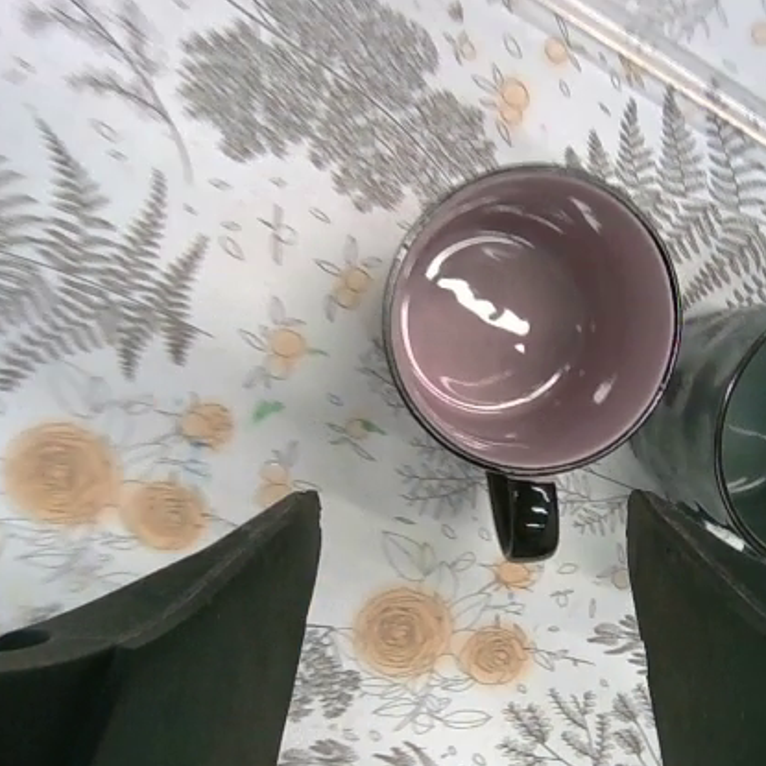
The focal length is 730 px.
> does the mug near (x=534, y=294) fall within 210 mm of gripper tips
yes
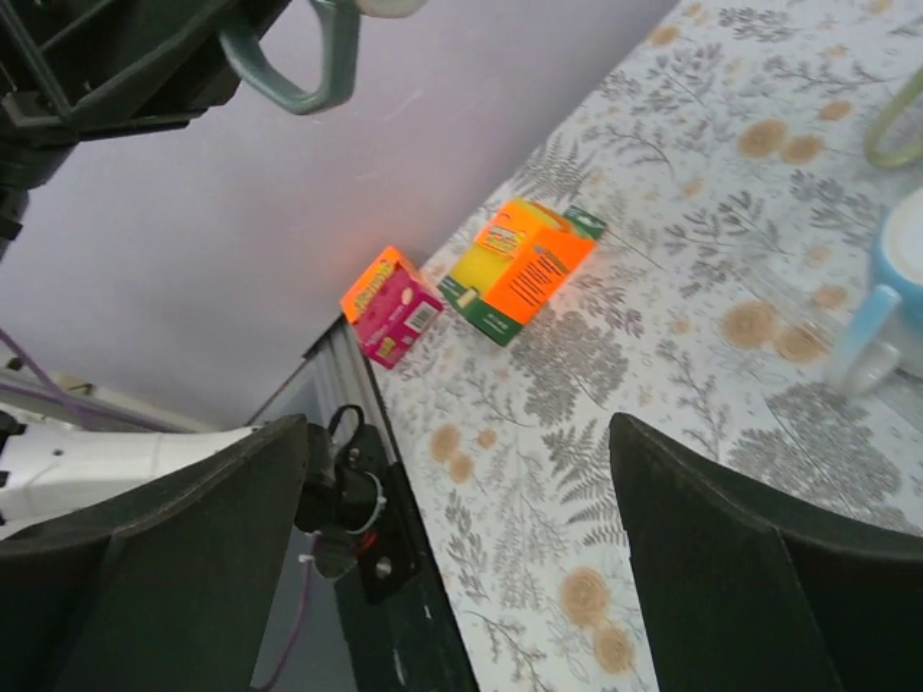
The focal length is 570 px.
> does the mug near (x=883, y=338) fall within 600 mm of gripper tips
yes
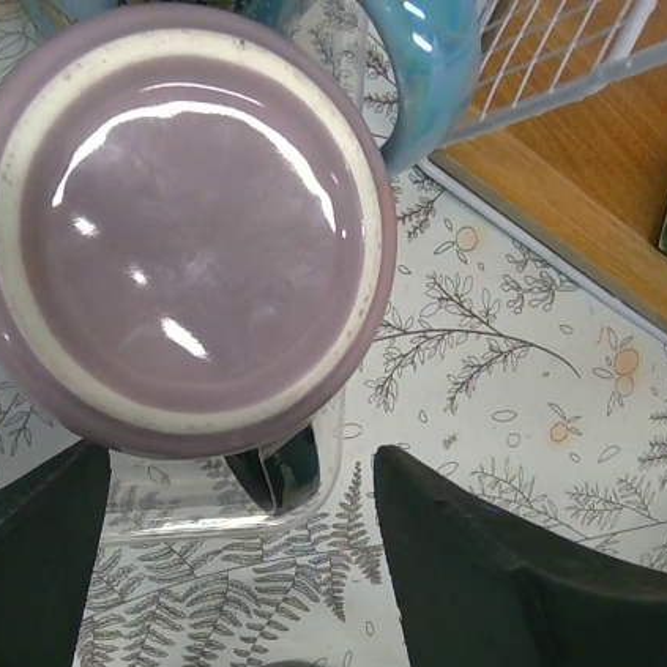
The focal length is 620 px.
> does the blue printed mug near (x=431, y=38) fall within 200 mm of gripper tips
yes
